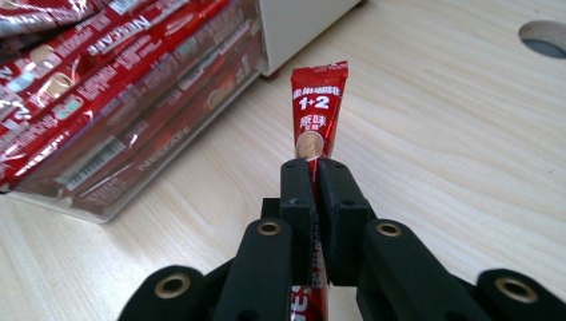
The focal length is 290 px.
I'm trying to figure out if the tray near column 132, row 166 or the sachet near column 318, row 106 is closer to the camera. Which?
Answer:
Closer: the sachet
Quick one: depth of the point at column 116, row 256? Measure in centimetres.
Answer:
Somewhere near 16.6 cm.
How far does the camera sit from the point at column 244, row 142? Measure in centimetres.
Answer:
Roughly 20.2 cm from the viewpoint.
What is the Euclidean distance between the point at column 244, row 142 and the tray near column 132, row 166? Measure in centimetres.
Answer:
About 7.1 cm, straight-line.
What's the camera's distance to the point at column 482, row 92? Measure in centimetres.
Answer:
Close to 21.0 cm.
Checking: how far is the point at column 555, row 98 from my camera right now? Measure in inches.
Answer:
Looks like 8.0 in.
